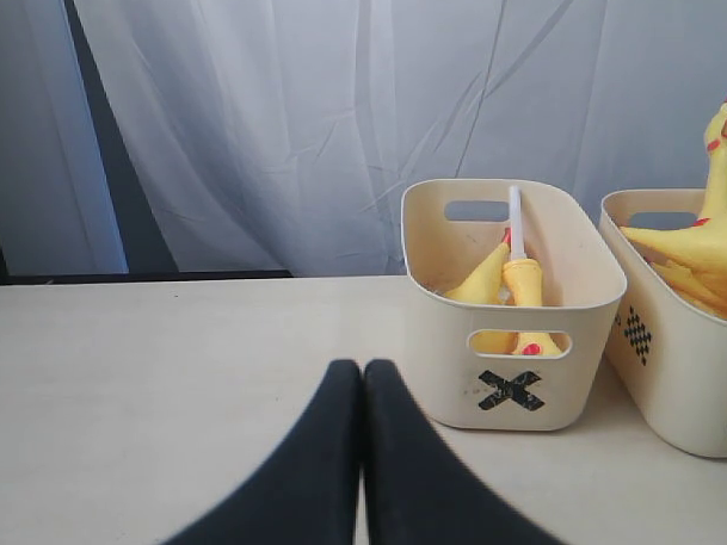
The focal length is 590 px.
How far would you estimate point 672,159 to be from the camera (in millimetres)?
808

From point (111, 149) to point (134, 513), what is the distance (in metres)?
0.661

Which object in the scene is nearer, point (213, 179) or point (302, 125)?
point (302, 125)

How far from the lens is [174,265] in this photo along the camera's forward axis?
105.8 cm

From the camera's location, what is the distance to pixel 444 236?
677mm

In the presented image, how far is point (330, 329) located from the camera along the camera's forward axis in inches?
25.52

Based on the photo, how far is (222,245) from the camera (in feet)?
3.360

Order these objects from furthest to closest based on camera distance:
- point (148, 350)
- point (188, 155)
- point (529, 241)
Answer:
point (188, 155) > point (529, 241) > point (148, 350)

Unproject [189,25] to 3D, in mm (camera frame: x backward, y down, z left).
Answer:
(-749, -319, 225)

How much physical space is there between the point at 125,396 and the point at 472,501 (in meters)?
0.552

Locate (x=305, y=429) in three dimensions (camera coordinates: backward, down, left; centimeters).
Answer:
(-8.9, 2.3, 0.9)

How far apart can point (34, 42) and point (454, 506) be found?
102.1cm

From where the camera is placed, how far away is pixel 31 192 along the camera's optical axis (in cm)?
103.2

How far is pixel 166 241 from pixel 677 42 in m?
0.822

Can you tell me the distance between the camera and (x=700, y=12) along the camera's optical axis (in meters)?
0.694

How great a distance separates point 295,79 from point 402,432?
2.415 ft

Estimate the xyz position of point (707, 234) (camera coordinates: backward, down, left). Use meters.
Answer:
(-0.533, -0.035, -0.307)

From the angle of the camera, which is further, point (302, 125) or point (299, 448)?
point (302, 125)

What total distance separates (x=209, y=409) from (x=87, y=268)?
70.5cm

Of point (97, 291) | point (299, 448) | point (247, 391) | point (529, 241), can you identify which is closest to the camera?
point (299, 448)

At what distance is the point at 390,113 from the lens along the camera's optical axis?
0.776 meters

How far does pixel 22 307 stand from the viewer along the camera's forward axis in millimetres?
683

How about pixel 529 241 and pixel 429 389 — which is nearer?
pixel 429 389
